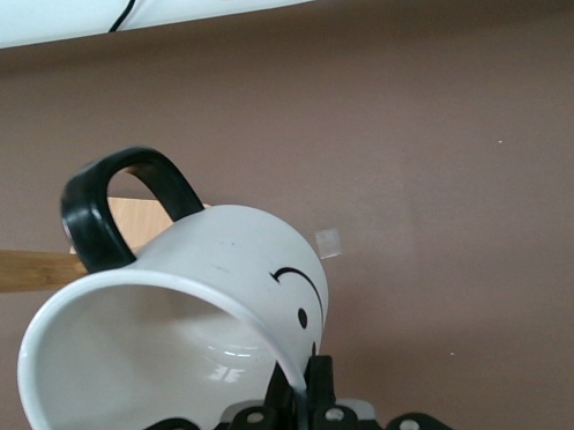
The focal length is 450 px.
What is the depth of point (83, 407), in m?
0.15
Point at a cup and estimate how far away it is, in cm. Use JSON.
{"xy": [177, 330], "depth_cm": 19.6}
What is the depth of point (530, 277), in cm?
46.6
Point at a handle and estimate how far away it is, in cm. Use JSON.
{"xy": [90, 225], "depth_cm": 12.1}
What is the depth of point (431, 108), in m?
0.50
